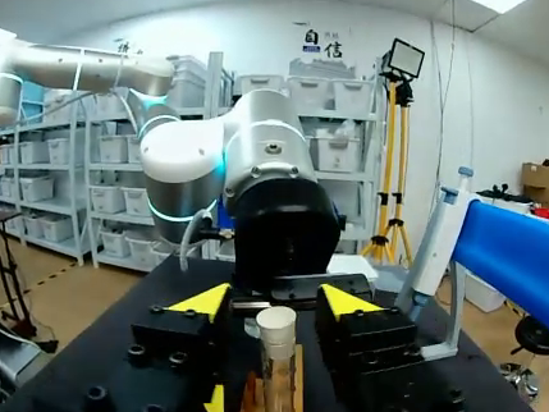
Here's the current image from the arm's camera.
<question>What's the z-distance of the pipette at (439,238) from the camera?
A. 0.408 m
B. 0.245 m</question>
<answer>B.</answer>
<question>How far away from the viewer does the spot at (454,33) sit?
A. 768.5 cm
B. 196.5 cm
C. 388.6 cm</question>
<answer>B.</answer>
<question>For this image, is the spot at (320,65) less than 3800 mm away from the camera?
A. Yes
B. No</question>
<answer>A.</answer>
